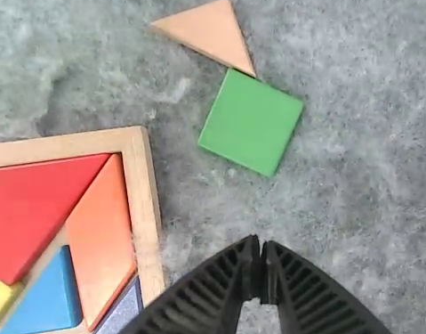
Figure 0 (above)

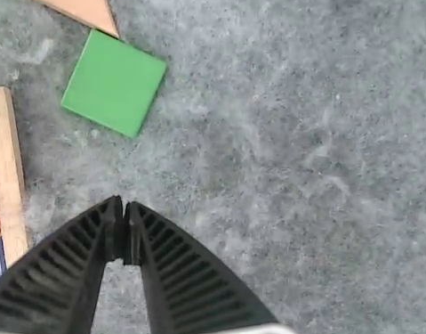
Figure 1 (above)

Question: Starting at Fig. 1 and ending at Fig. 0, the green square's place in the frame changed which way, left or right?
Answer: Right

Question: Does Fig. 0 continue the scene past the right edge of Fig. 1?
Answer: No

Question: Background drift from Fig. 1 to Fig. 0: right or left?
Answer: Right

